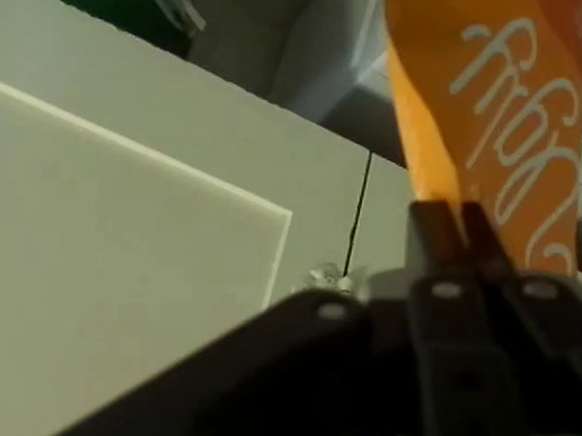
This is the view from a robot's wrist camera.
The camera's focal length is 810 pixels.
> The spot at (424, 137) or the spot at (359, 14): which one is nearer the camera?
[A] the spot at (424, 137)
[B] the spot at (359, 14)
[A]
> The spot at (263, 133) or the packet @ (494, 9): which one is nearer the camera?
[A] the spot at (263, 133)
[B] the packet @ (494, 9)
[B]
> The spot at (25, 359) or the spot at (558, 333): which one is nearer the camera?
[A] the spot at (25, 359)
[B] the spot at (558, 333)
[B]
